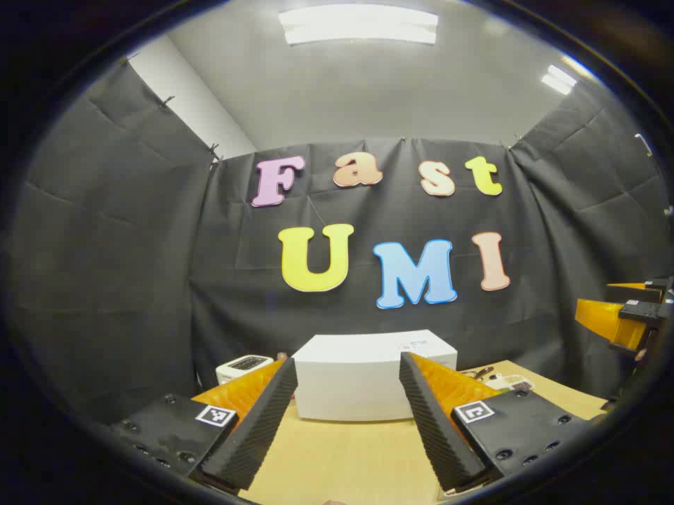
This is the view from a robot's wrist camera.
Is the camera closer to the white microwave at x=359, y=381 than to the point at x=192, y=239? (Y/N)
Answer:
Y.
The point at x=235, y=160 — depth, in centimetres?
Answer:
The camera is 124.1 centimetres from the point at x=235, y=160.
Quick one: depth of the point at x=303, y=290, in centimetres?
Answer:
The camera is 93.9 centimetres from the point at x=303, y=290.
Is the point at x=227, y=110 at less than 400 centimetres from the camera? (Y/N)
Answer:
Y.
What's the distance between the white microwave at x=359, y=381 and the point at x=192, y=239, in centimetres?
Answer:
Approximately 109.6 centimetres.
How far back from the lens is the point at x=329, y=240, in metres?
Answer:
1.009 metres or so.
